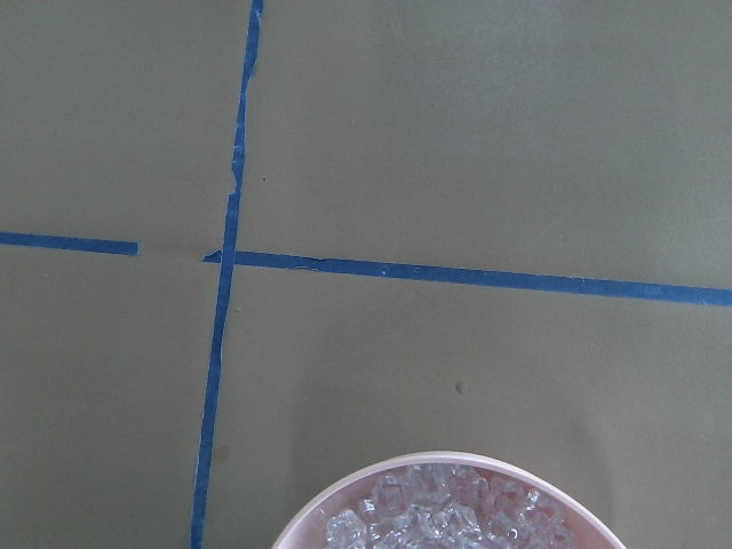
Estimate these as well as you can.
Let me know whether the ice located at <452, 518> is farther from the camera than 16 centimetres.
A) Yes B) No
A
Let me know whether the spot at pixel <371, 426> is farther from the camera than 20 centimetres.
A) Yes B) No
A
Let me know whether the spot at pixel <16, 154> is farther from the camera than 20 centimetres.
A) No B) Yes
B
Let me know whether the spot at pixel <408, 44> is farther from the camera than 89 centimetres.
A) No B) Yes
A
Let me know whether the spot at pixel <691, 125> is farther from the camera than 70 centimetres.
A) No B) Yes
A
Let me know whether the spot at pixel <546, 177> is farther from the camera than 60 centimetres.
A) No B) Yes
A
